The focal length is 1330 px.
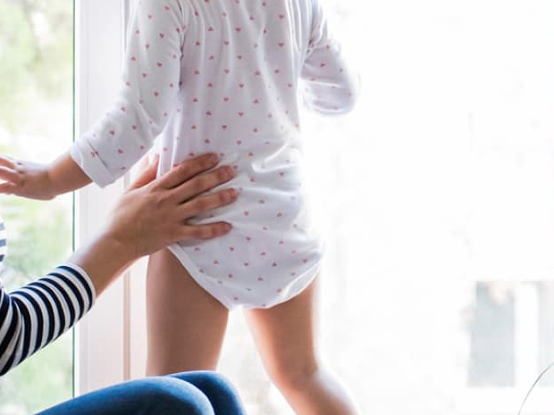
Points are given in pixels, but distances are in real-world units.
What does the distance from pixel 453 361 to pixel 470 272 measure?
0.14 metres

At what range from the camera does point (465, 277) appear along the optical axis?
6.71 feet

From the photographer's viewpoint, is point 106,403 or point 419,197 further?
point 419,197

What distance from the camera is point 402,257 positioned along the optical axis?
205cm

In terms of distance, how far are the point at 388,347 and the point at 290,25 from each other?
0.53 m

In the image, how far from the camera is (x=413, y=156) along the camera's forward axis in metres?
2.05

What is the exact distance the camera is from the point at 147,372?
188 cm

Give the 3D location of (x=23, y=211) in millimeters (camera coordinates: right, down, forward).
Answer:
(-381, 7, 2065)

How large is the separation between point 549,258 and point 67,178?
2.42ft

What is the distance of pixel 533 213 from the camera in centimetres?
204

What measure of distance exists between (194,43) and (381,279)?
18.9 inches

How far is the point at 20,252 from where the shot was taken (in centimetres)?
207

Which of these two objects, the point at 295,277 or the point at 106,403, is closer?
the point at 106,403

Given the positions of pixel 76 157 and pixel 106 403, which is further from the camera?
pixel 76 157

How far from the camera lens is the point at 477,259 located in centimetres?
204

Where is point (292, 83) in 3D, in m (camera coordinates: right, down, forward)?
(0.02, -0.17, 1.87)

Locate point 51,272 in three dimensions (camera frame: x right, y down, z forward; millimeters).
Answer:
(-271, 79, 1646)

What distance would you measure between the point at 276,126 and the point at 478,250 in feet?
1.34

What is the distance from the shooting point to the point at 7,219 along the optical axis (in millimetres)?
2065

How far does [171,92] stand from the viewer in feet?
6.04

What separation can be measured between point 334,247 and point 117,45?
1.46ft
